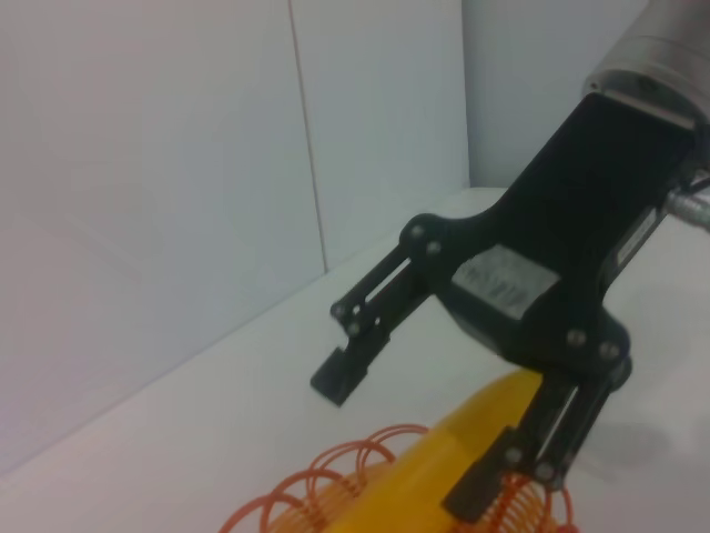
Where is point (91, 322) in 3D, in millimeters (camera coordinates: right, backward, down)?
(-177, -470, 37)

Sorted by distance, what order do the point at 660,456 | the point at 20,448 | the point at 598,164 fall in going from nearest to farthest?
the point at 598,164
the point at 660,456
the point at 20,448

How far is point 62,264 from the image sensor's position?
1.460ft

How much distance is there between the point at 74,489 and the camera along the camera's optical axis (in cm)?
41.2

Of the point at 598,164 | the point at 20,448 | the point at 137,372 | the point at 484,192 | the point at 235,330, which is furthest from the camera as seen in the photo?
the point at 484,192

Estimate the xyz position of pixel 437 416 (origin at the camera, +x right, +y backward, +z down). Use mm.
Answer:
(58, -435, 95)

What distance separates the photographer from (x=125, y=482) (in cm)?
41.2

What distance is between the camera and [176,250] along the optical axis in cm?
52.3

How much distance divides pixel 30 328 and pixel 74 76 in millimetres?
162

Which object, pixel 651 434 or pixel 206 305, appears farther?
pixel 206 305

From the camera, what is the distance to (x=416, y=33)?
30.72 inches

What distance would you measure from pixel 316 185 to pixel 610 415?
354mm

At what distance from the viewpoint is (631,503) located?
0.345m

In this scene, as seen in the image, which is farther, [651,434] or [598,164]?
[651,434]

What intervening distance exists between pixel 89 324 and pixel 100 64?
17.4 cm

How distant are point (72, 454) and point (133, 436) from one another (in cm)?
3.9

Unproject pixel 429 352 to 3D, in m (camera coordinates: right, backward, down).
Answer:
(0.063, -0.517, 0.064)

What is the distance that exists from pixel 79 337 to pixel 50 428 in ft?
0.205

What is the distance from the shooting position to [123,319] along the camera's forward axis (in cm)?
49.1

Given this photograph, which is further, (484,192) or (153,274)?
(484,192)

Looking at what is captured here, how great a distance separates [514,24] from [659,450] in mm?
623

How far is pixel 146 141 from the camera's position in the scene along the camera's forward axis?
486 mm

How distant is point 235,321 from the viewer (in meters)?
0.593
